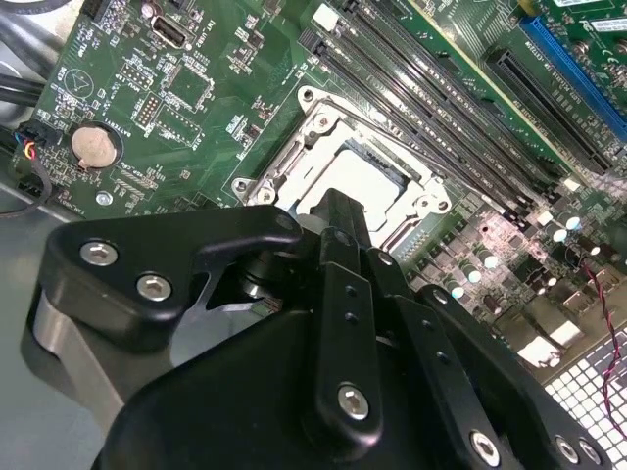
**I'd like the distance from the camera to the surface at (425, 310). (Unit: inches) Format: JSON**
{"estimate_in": 3.9}

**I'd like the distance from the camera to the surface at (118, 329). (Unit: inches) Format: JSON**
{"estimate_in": 2.6}

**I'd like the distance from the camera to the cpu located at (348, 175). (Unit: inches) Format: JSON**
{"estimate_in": 7.7}

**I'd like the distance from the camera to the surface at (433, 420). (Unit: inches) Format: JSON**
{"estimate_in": 2.7}

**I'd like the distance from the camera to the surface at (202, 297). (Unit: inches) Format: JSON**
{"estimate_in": 3.8}

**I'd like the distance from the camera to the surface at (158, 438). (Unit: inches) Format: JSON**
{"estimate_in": 2.0}

